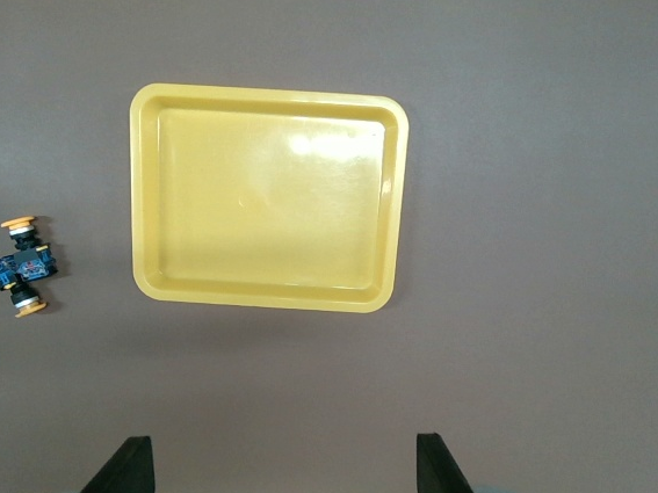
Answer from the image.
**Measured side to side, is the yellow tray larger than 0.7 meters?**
No.

